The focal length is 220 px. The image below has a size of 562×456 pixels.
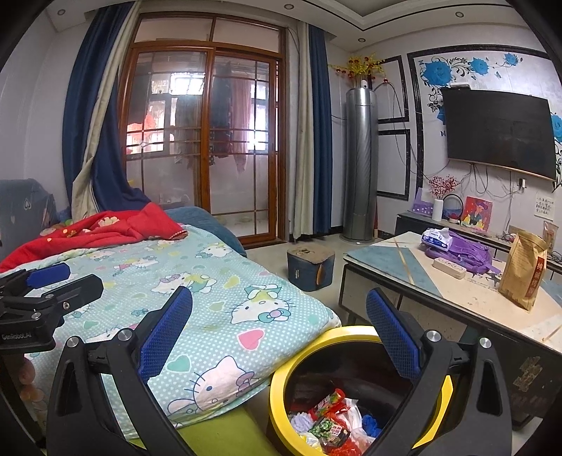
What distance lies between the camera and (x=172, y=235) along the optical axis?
0.639m

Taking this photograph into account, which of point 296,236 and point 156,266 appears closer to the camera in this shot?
point 156,266

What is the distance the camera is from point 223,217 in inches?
85.00

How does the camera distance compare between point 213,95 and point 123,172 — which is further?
point 213,95

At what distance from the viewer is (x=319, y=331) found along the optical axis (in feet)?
1.000

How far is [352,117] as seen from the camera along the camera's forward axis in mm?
2118

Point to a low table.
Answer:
(474, 298)

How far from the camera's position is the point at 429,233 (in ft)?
2.892

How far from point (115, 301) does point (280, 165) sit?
85.55 inches

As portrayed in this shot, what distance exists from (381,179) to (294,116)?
1.235 metres

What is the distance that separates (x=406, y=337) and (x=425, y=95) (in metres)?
2.619

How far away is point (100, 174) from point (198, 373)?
1604mm

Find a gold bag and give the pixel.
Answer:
(523, 274)

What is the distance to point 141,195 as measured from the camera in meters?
1.445

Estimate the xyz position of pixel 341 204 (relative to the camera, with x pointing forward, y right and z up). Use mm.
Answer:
(2565, 765, 320)

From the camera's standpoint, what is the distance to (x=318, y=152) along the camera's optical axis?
2.116 meters

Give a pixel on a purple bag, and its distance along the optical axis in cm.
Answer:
(464, 253), 73.1 cm

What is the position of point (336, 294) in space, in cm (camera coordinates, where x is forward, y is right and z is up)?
(135.8, 37.9, -43.0)

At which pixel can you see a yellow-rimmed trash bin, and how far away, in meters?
(355, 382), 0.348 meters

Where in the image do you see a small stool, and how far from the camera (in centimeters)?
(311,267), 135.2 centimeters

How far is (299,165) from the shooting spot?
2127 millimetres

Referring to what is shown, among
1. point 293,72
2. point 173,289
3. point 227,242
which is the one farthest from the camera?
point 293,72

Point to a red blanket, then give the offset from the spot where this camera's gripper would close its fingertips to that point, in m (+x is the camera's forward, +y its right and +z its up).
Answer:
(105, 228), offset (0.432, -0.594, 0.043)
